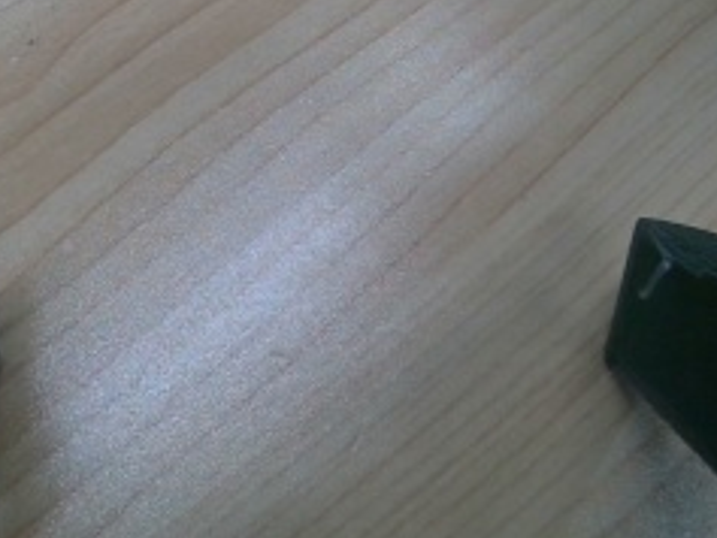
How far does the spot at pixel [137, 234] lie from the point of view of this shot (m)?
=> approx. 0.102 metres
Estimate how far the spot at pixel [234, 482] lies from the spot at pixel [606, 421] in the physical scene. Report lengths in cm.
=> approx. 5.5 centimetres
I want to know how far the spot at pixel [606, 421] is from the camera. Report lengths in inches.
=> approx. 4.1 inches
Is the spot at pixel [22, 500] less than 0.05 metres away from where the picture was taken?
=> no
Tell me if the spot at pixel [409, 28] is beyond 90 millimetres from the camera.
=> yes
